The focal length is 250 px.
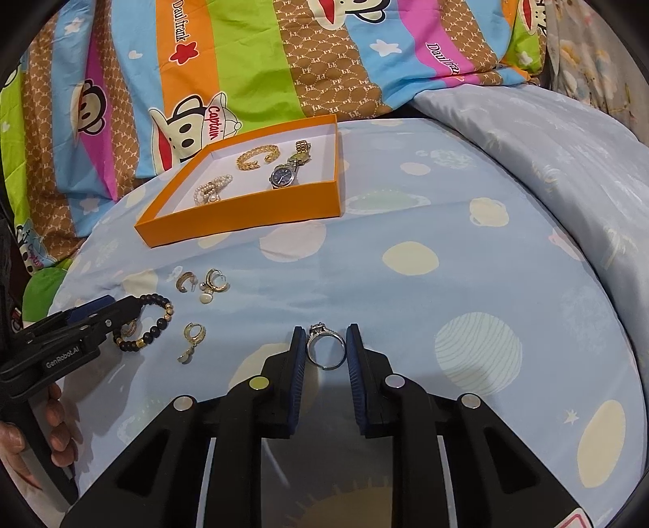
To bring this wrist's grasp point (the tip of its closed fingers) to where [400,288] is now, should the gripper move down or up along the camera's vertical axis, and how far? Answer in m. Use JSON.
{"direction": "up", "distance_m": 0.028}

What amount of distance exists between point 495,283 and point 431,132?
0.26 metres

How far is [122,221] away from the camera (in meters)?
0.30

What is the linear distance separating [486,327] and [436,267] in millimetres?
48

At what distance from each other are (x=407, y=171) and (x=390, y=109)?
223 millimetres

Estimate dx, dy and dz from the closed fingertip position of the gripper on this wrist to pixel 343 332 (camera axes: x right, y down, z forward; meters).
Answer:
(0.008, -0.006, 0.000)

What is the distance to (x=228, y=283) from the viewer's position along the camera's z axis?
16.7cm

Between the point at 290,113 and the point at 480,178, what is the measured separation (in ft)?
1.15

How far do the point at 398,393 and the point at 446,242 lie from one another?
118 millimetres

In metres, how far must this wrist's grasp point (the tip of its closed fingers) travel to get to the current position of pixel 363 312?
0.03

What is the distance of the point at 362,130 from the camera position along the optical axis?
1.027ft

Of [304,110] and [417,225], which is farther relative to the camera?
[304,110]

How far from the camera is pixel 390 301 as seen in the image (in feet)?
0.44

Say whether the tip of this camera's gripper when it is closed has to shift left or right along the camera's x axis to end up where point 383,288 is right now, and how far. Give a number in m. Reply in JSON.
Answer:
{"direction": "right", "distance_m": 0.032}

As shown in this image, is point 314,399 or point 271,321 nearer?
point 314,399

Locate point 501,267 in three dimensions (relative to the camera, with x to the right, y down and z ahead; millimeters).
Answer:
(112, -4, 133)

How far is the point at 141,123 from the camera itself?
384 millimetres

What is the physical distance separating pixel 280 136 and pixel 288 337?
304 millimetres

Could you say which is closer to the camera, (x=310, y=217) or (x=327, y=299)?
(x=327, y=299)

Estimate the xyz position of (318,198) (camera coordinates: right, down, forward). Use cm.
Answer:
(-0.6, -5.4, 17.9)

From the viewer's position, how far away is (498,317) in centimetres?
11.4

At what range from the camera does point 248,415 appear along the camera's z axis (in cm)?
6.3

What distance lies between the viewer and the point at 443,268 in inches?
5.59

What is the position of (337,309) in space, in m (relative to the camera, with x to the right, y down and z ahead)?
(0.006, 0.020, 0.139)

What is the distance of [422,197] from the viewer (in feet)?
0.62

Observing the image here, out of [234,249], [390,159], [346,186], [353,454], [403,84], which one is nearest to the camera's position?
[353,454]

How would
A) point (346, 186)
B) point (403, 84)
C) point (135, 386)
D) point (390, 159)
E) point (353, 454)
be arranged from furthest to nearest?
point (403, 84), point (390, 159), point (346, 186), point (135, 386), point (353, 454)
